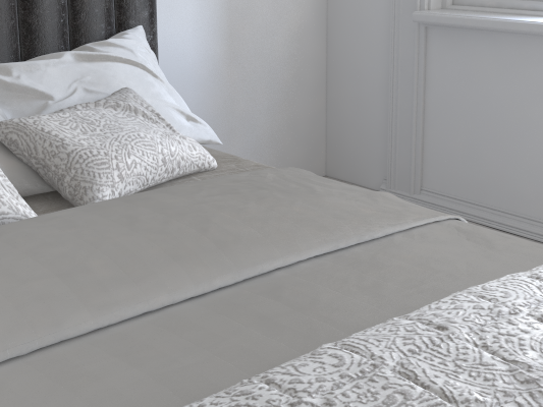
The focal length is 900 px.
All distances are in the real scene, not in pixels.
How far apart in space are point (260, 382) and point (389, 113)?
2.84 meters

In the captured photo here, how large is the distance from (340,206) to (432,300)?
457mm

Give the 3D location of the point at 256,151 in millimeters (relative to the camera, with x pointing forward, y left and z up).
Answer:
(4016, 68, 234)

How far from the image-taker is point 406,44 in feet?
12.4

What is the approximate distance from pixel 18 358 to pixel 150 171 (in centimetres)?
90

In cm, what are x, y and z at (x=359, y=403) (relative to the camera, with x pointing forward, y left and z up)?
(114, -11, -24)

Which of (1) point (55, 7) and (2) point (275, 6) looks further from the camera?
(2) point (275, 6)

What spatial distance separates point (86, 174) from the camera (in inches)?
82.2

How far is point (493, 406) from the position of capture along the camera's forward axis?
1.15 m

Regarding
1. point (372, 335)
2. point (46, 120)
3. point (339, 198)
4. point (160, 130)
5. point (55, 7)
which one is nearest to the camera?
point (372, 335)

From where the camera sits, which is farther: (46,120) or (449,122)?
(449,122)

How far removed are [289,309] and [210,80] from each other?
2.36 meters

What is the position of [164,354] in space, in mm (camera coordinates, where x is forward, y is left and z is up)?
(1367, 161, -226)

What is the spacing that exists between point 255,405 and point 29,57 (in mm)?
1824

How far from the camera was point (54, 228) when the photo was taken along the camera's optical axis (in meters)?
1.74

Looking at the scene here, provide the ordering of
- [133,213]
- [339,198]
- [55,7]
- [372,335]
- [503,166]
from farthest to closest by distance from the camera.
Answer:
[503,166] → [55,7] → [339,198] → [133,213] → [372,335]

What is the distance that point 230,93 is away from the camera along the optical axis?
12.6 feet

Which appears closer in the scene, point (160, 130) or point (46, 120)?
point (46, 120)

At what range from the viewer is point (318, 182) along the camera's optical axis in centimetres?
223

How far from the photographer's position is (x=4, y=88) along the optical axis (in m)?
2.51

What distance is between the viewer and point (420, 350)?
1.28m

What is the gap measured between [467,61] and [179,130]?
4.68 feet

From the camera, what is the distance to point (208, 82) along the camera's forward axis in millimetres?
3754
